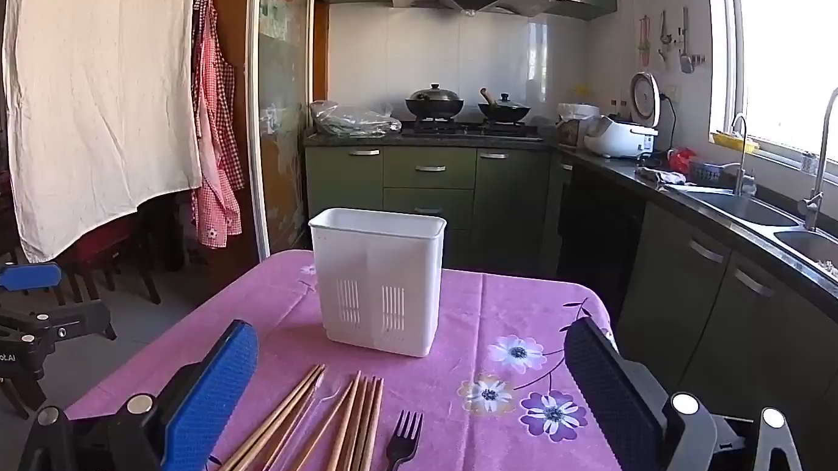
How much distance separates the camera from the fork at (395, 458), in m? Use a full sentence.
From where the picture was taken, the fork at (395, 458) is about 0.29 metres away.
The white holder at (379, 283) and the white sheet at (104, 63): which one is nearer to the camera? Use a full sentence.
The white holder at (379, 283) and the white sheet at (104, 63) differ in depth, and the closer of them is the white holder.
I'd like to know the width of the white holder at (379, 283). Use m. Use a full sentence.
The true width of the white holder at (379, 283) is 0.14 metres.
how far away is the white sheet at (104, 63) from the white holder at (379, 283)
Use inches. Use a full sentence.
The white holder at (379, 283) and the white sheet at (104, 63) sit about 42 inches from each other.
